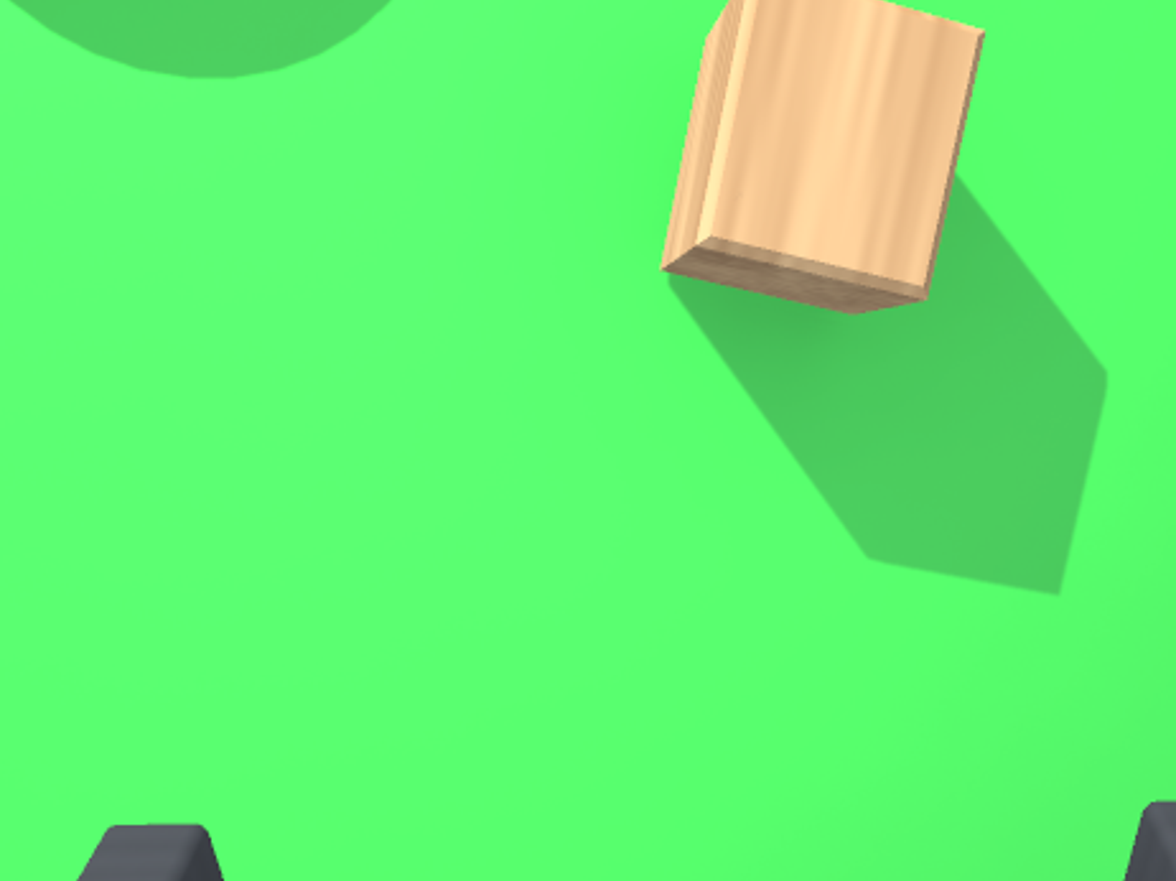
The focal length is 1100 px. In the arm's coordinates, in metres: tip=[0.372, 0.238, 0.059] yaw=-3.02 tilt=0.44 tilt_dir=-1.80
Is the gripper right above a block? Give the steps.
Block: pixel (820, 146)
Where the gripper would land: (593, 636)
Error right in the image ~ 0.026 m
Error up in the image ~ 0.067 m
Image right, in the arm's axes = (cos(yaw), sin(yaw)) = (cos(-3.02), sin(-3.02)) = (-0.993, -0.121)
Image up, in the arm's axes = (-sin(yaw), cos(yaw)) = (0.121, -0.993)
Move = error right * image right + error up * image up = 0.026 * (-0.993, -0.121) + 0.067 * (0.121, -0.993) = (-0.018, -0.070) m
Goal = tip + move = (0.372, 0.238) + (-0.018, -0.070) = (0.354, 0.168) m
Length of the move = sqrt((-0.018)**2 + (-0.070)**2) = 0.072 m
Lined up (within 0.02 m)? 0.072 >= 0.02, so no
